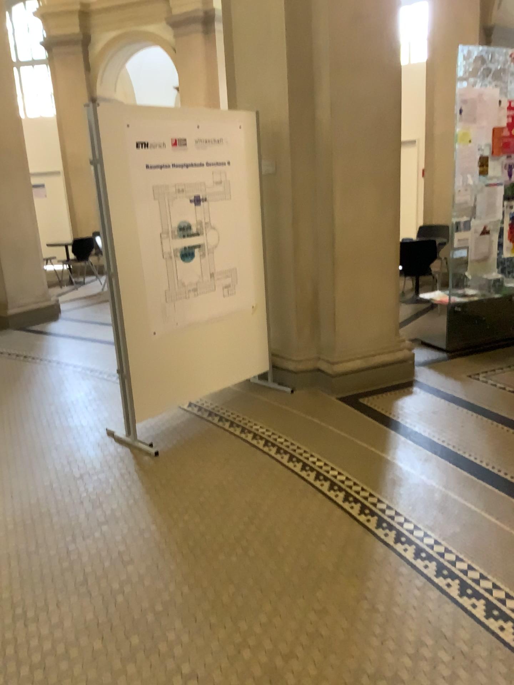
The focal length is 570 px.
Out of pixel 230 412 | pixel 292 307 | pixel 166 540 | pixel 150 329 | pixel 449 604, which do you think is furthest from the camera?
pixel 292 307

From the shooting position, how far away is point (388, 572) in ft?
7.31

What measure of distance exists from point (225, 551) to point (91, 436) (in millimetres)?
1553

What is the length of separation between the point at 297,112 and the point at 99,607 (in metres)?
3.15

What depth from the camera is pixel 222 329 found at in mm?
3896

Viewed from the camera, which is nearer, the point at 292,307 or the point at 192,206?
the point at 192,206

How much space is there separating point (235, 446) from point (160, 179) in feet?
5.32

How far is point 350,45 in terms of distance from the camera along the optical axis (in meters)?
3.63

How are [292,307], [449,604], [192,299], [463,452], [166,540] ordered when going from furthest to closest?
1. [292,307]
2. [192,299]
3. [463,452]
4. [166,540]
5. [449,604]

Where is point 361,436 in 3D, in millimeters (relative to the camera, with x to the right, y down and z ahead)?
(619, 574, 3432)

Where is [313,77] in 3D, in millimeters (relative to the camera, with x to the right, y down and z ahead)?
(360, -1717, 3738)

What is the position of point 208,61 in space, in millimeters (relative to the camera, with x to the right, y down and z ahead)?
(-412, -2334, 4789)

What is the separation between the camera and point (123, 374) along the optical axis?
11.1 feet

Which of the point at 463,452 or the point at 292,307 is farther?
the point at 292,307

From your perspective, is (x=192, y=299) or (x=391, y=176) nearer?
(x=192, y=299)

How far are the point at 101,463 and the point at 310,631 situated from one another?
1716 mm

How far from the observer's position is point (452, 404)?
12.5 ft

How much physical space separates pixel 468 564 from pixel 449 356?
109 inches

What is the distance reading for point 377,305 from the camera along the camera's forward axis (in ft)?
13.8

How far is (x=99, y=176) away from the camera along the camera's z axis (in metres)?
3.11

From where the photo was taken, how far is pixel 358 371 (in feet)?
13.7

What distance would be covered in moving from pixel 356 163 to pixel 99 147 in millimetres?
1709

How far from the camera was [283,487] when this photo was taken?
2.89 metres
